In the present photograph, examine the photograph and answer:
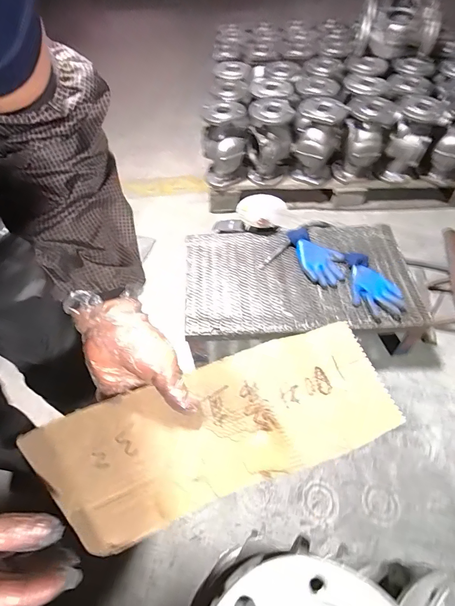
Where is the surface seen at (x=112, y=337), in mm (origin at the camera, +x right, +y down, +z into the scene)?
(-105, 31, 296)

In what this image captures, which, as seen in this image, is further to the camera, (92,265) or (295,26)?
(295,26)

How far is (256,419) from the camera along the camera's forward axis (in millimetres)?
317

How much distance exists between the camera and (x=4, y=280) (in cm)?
38.7

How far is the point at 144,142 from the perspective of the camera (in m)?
1.80

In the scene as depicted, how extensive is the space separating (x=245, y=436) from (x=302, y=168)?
123.7cm

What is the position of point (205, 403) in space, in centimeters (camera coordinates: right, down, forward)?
(-2.3, 10.2, 33.0)

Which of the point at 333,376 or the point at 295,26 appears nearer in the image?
the point at 333,376

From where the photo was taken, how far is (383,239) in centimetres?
105.6

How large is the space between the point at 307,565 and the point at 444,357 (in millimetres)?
943

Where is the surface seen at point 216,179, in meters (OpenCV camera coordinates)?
(-0.047, -0.509, 1.344)

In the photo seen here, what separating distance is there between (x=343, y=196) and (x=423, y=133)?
0.34m

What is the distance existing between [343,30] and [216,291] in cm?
138.6

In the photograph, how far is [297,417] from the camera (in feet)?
1.02

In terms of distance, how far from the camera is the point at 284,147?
118.4 centimetres

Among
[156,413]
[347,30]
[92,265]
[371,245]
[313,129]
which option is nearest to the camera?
[92,265]

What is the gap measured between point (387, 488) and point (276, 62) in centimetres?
156.2

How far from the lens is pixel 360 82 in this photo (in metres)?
1.23

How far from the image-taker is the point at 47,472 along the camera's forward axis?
305 mm

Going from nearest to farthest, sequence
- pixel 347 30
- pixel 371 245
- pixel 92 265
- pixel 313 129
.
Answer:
pixel 92 265 < pixel 371 245 < pixel 313 129 < pixel 347 30

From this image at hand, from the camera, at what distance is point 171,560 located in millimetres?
783

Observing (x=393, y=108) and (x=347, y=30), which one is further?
(x=347, y=30)

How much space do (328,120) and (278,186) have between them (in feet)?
1.02
